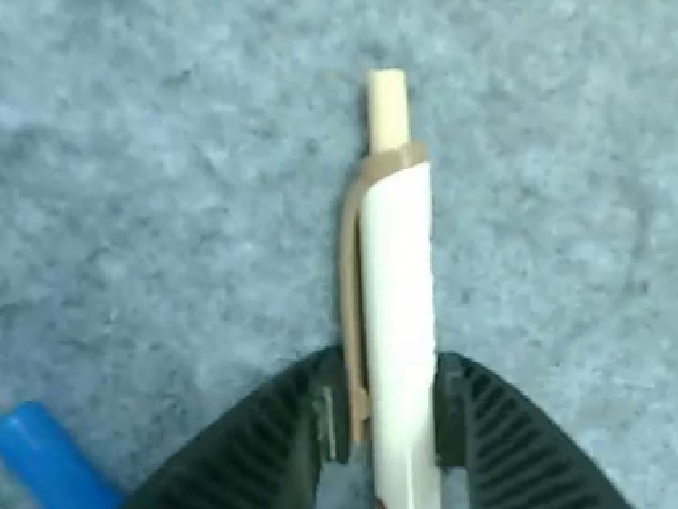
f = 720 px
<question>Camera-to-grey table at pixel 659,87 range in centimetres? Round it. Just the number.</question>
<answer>11</answer>
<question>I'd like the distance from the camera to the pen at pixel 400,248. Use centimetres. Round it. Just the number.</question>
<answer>11</answer>
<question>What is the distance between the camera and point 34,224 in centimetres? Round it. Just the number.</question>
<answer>11</answer>
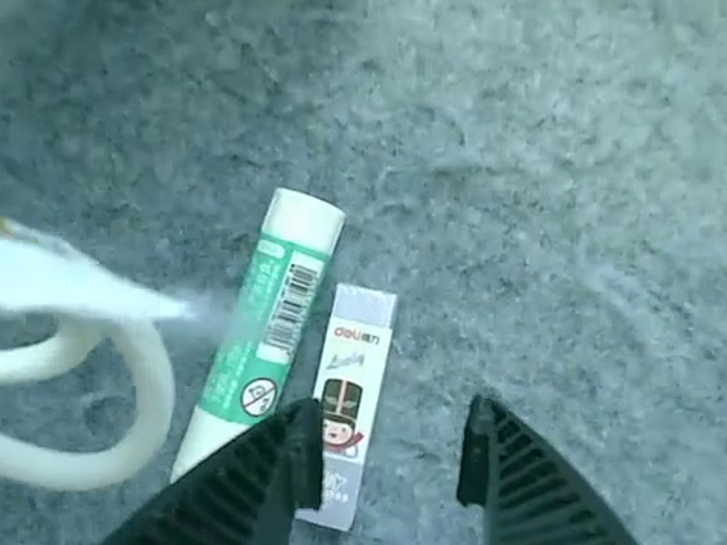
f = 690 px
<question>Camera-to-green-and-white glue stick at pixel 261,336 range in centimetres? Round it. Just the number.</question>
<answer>17</answer>
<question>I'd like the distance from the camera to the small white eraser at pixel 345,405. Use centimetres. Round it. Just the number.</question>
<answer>17</answer>
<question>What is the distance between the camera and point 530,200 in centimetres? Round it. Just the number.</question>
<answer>18</answer>
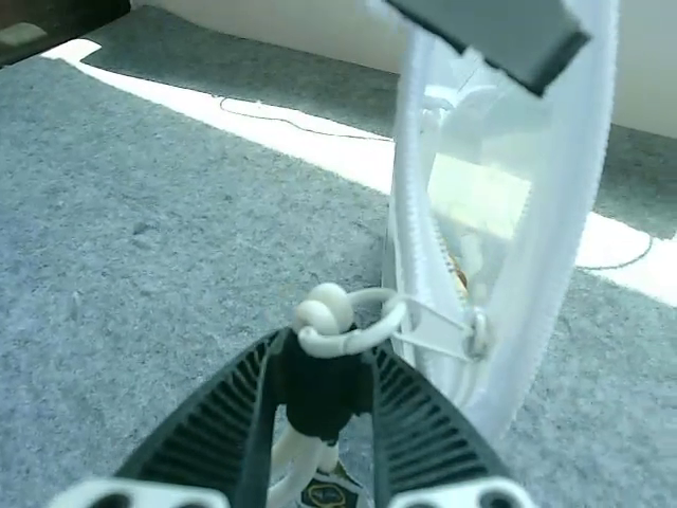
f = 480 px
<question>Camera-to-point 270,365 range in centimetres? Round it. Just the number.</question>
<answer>11</answer>
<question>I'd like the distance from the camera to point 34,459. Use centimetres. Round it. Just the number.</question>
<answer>23</answer>
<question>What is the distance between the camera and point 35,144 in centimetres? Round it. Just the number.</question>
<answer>44</answer>
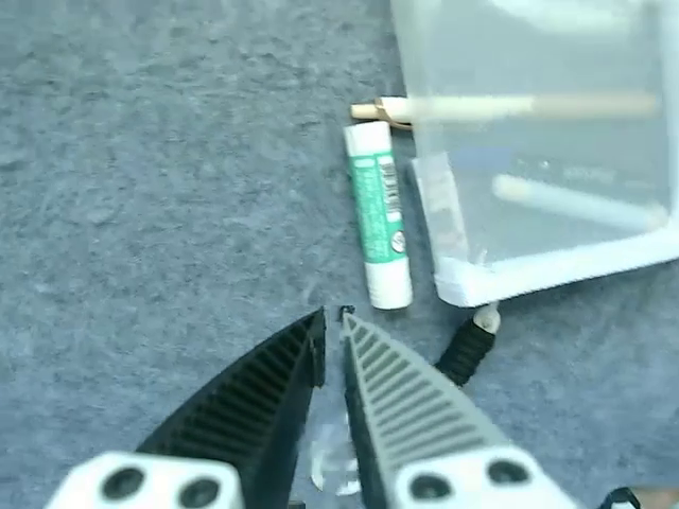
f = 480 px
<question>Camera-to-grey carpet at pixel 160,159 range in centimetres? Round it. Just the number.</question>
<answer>22</answer>
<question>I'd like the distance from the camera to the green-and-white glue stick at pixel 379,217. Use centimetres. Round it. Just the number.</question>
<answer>21</answer>
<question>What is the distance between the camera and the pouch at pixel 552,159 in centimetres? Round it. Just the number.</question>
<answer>22</answer>
